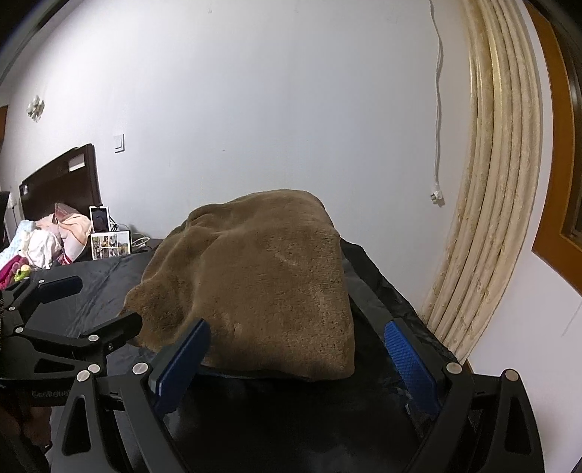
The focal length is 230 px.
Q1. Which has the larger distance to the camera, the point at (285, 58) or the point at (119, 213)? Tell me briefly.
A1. The point at (119, 213) is further.

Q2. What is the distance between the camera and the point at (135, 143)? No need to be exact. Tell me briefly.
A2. Close to 0.90 m.

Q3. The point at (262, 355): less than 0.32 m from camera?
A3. yes

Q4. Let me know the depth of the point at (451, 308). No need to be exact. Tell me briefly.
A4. Approximately 0.84 m.

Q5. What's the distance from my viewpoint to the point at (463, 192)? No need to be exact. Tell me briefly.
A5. It's about 0.77 m away.

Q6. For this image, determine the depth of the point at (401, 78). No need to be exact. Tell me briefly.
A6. The camera is 0.71 m from the point at (401, 78).

